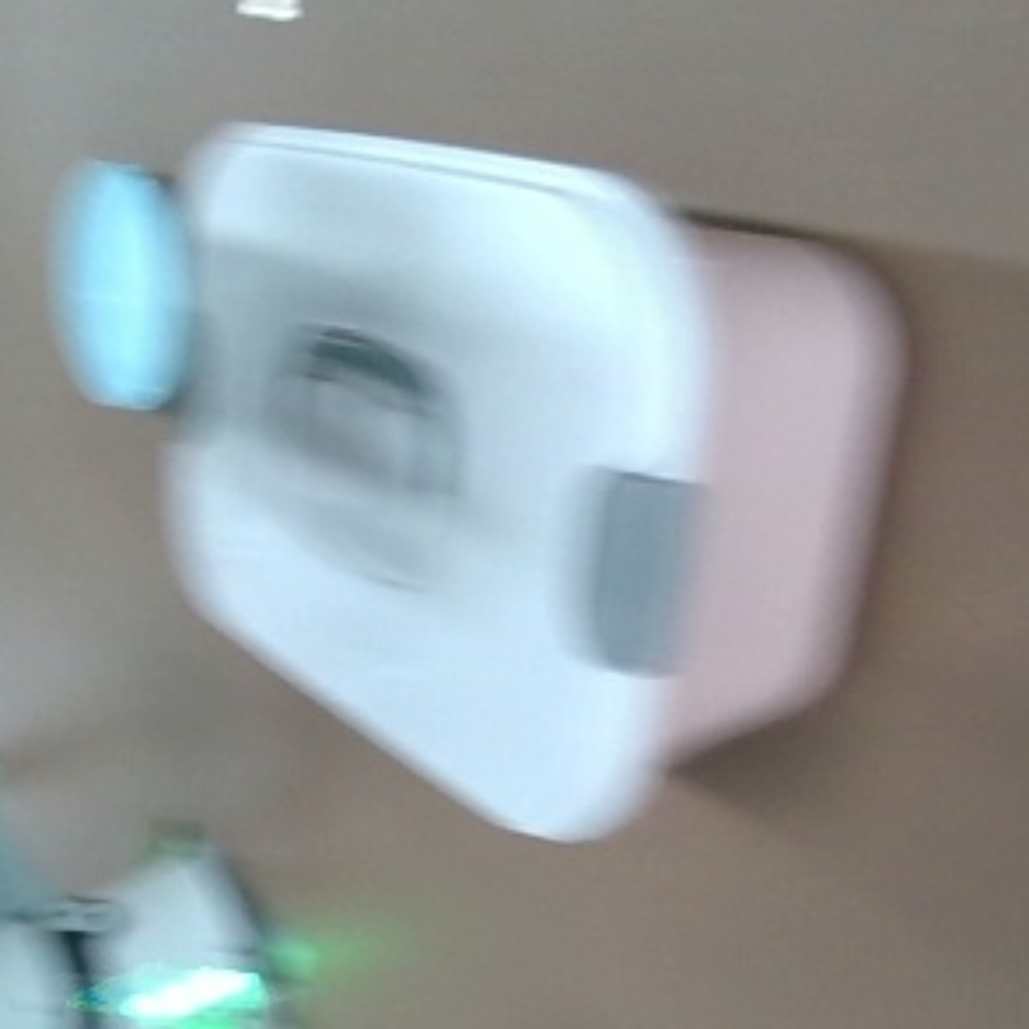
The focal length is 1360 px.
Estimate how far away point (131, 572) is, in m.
1.155
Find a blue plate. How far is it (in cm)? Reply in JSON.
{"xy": [120, 288], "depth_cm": 104.5}
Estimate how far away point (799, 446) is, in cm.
48.3
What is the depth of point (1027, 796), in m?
0.503
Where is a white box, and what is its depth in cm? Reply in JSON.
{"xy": [488, 516], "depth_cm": 49.1}
